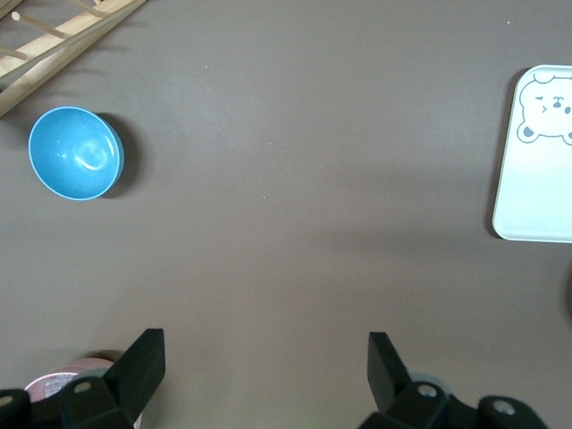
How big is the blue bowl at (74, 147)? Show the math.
Real size ≈ 12.9 cm
Edges: (44, 183), (104, 122)
Apparent size = √((104 - 44)² + (183 - 122)²) = 86 px
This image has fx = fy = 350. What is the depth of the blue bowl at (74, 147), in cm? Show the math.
Distance = focal length × real size / apparent size = 350 × 12.9 / 86 = 52.5 cm
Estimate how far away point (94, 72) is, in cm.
52.6
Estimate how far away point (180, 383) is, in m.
0.637
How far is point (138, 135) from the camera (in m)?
0.545
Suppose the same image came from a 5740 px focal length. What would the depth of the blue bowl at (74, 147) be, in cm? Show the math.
Distance = focal length × real size / apparent size = 5740 × 12.9 / 86 = 861.0 cm
